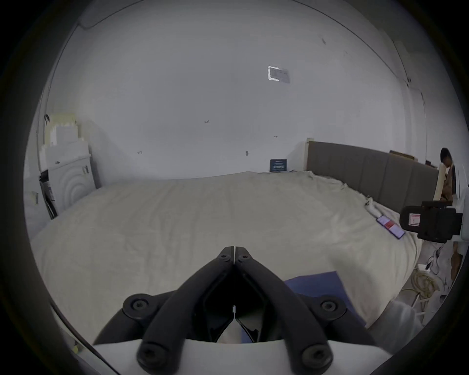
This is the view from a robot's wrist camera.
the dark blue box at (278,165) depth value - 1271 millimeters
